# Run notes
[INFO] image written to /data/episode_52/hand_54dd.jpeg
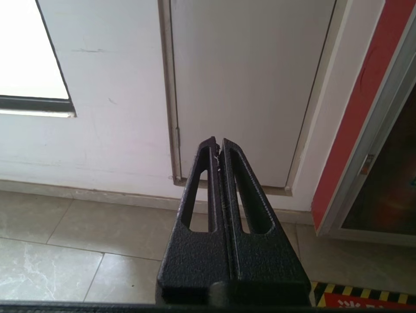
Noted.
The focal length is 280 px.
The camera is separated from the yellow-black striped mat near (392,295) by 1170 mm.
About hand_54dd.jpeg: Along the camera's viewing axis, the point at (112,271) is 1225 mm out.
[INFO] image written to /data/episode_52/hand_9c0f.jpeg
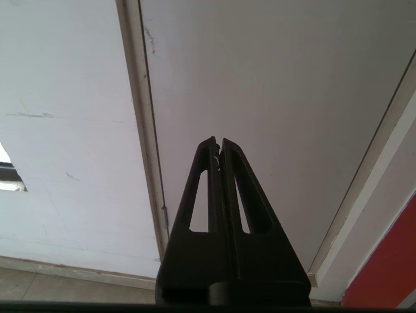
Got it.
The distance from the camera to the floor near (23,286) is 1161 mm.
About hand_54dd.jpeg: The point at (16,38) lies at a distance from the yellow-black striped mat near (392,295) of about 1824 mm.
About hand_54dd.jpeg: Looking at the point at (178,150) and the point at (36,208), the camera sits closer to the point at (178,150).
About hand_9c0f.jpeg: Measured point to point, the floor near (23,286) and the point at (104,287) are 356 mm apart.
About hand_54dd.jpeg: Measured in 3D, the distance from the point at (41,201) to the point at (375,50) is 1661 mm.
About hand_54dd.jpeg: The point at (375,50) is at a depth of 849 mm.
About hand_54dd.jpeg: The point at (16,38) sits 1075 mm from the camera.
